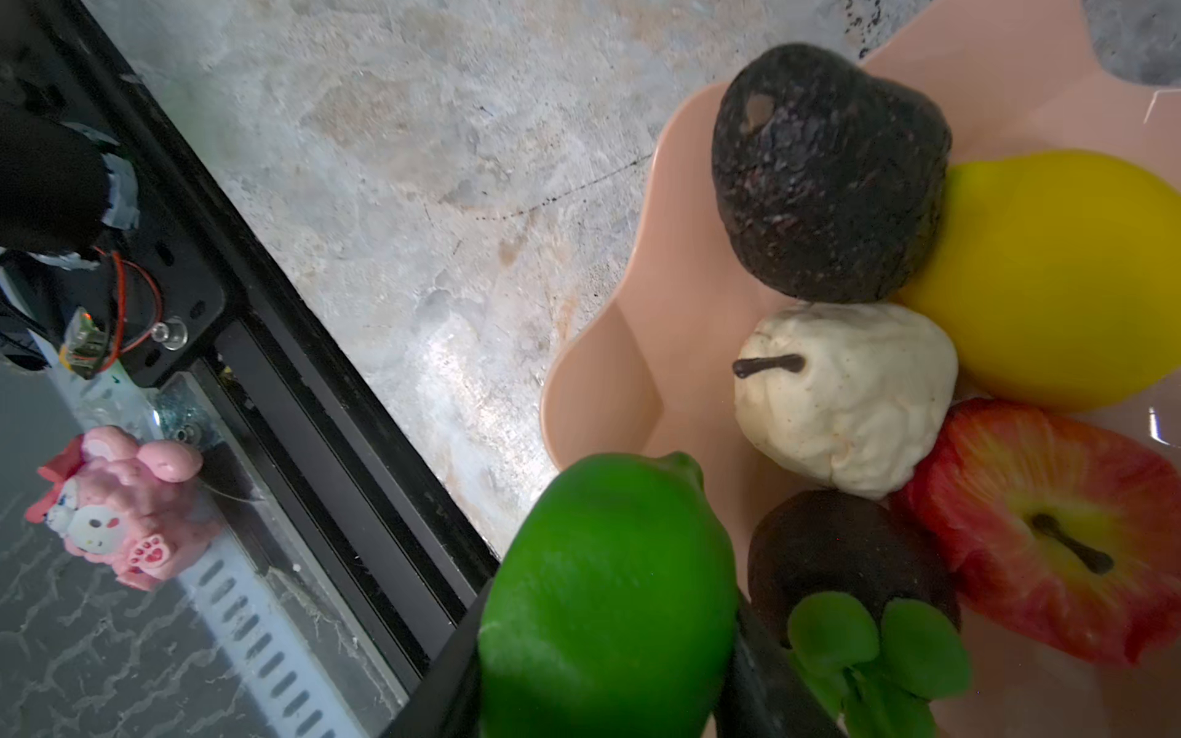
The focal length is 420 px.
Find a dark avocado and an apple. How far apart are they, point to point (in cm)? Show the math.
Dark avocado: at (830, 142), depth ≈ 9.2 cm
Apple: at (1047, 503), depth ≈ 11.2 cm
Offset across the image ≈ 10.7 cm
Depth offset = 11.2 − 9.2 = 2.0 cm
Total distance = √(offset across the image² + depth offset²) = √(10.7² + 2.0²) = 10.9 cm
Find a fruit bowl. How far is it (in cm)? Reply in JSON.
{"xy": [1002, 57], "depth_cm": 12.7}
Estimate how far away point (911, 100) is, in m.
0.099
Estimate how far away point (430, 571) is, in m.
0.205
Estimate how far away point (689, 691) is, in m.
0.067
